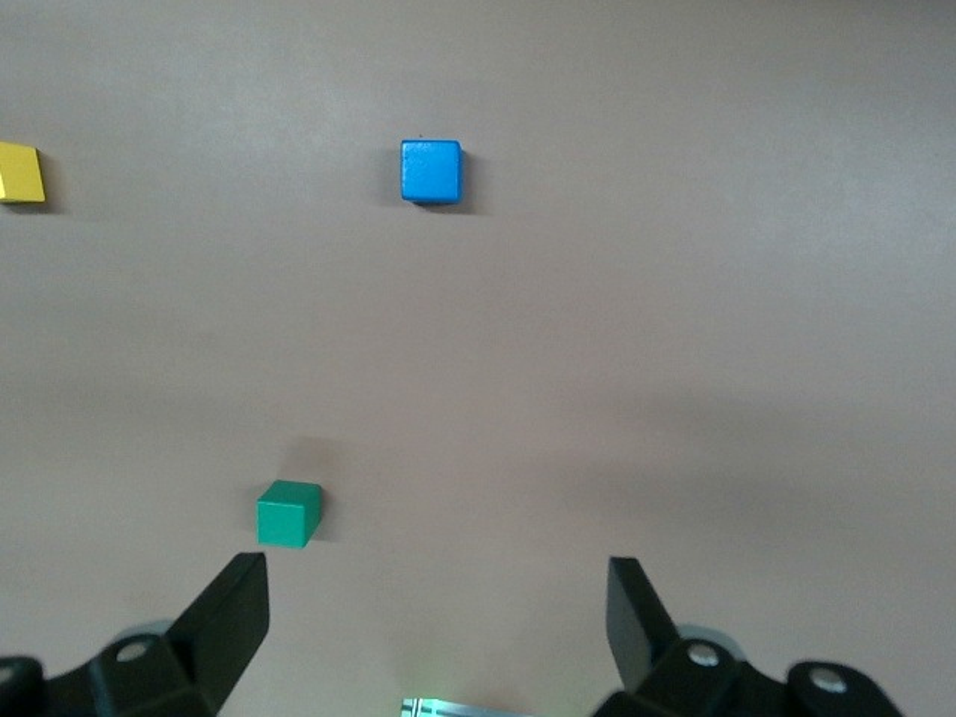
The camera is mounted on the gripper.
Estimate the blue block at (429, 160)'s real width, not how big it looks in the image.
Around 51 millimeters
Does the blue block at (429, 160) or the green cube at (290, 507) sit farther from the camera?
The green cube
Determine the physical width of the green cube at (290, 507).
Around 64 millimeters
